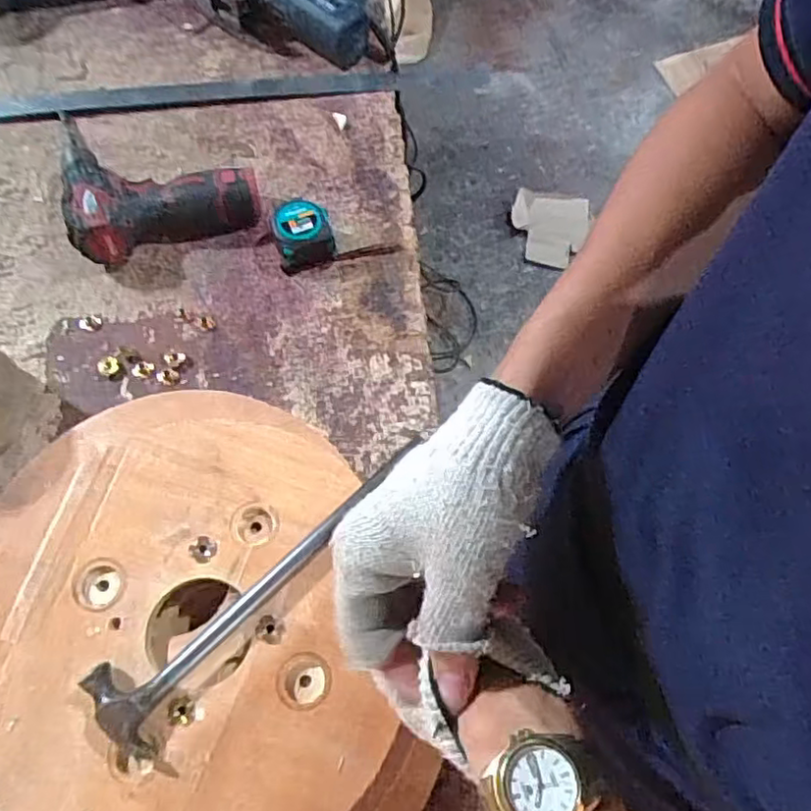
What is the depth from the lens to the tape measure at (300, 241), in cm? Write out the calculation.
Edge pixels: (293, 199), (312, 268)
Real span across the line of sight ≈ 7.6 cm
Span in the image = √((312 − 293)² + (268 − 199)²) = 72 px
Focal length ≈ 640 px
Depth = focal length × real span / span in the image = 640 × 7.6 / 72 = 67.6 cm
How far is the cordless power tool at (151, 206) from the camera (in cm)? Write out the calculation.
Edge pixels: (61, 163), (259, 222)
Real span across the line of sight ≈ 22.7 cm
Span in the image = √((259 − 61)² + (222 − 163)²) = 207 px
Depth = focal length × real span / span in the image = 640 × 22.7 / 207 = 70.2 cm
